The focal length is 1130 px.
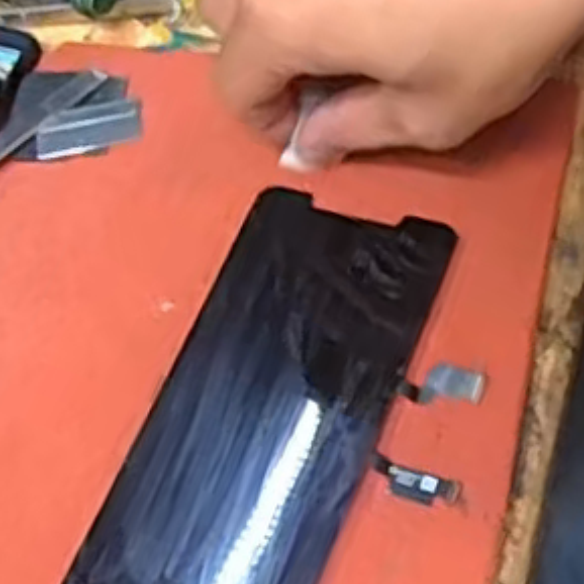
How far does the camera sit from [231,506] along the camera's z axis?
1.080ft

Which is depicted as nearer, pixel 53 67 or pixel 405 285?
pixel 405 285

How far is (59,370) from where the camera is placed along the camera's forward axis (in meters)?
0.361

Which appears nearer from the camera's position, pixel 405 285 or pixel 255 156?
pixel 405 285

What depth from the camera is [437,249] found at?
35.5 cm

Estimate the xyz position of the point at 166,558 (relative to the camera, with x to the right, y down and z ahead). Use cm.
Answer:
(-3.5, 7.4, 32.5)

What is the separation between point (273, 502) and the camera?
326 mm

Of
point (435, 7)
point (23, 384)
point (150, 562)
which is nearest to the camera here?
point (435, 7)

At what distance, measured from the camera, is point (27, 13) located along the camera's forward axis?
442 millimetres

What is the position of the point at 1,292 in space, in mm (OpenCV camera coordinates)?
(-97, 0, 379)

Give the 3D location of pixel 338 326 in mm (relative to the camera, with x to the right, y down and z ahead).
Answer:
(14, 10, 346)

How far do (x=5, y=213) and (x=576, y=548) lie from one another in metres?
0.304

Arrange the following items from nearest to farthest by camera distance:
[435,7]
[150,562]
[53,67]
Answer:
[435,7] → [150,562] → [53,67]

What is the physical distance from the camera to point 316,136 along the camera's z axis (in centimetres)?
35.5

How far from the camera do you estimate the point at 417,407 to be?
0.331 metres

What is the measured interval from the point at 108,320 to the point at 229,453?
6.3 centimetres

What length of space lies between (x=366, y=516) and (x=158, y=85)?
178mm

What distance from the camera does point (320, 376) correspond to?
340 mm

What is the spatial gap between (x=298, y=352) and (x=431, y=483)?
0.057 metres

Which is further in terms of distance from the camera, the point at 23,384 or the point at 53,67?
the point at 53,67

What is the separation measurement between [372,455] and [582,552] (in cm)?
23.9

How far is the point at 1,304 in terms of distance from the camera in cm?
37.7

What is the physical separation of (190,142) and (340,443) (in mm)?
126
